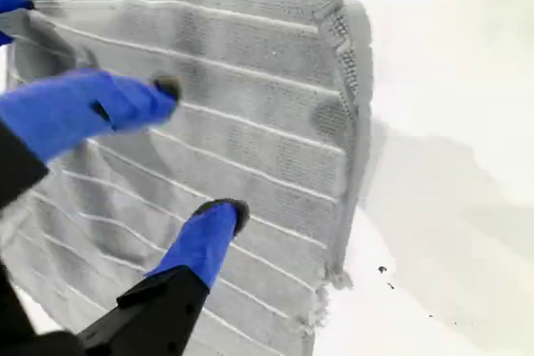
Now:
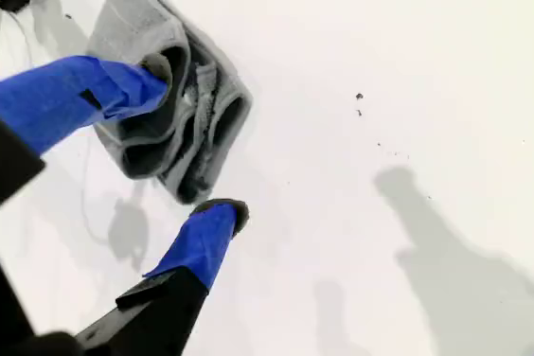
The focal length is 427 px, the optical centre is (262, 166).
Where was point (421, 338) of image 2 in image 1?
out of view
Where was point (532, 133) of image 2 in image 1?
out of view
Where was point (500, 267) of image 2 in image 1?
out of view
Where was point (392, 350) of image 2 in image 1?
out of view
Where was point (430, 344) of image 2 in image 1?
out of view
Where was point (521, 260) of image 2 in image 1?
out of view
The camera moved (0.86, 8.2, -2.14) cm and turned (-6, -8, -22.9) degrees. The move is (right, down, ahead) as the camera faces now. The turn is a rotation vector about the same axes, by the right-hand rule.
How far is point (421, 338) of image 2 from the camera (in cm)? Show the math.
Match in image 1: out of view, so can't triangulate
Estimated depth ≈ 20.2 cm
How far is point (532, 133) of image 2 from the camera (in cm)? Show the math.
Match in image 1: out of view, so can't triangulate
Estimated depth ≈ 17.3 cm
